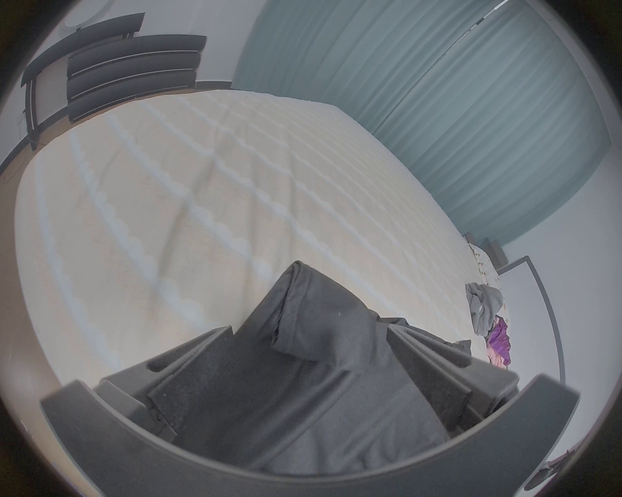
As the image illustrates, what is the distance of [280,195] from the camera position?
22.9cm

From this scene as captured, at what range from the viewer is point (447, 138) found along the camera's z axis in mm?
916

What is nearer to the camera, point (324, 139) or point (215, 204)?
point (215, 204)

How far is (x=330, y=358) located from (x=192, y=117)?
16.77 inches

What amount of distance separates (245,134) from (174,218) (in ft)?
0.731

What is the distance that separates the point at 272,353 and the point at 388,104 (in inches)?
63.14

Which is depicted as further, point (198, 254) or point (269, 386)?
point (198, 254)

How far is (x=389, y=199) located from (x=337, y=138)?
27.0 cm

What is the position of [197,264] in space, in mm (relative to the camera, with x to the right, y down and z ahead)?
(-103, 15, 135)

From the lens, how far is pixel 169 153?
16.8 cm

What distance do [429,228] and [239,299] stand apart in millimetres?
647

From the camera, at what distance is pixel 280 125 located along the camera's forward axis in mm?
349

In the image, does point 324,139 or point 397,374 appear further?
point 324,139

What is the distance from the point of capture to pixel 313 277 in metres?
0.162

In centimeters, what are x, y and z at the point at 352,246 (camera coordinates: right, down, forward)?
(6.6, -0.3, 25.4)

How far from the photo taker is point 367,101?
3.371ft

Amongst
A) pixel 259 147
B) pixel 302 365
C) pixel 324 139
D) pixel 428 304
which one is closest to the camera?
pixel 302 365

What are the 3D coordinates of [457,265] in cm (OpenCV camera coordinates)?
(62.1, 7.1, 56.3)

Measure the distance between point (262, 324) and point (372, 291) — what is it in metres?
0.161

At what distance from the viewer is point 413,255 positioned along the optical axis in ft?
1.151

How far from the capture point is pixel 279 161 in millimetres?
267

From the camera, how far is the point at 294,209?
0.748ft

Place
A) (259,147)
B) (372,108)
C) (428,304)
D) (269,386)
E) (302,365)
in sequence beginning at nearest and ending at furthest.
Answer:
(269,386) → (302,365) → (259,147) → (428,304) → (372,108)
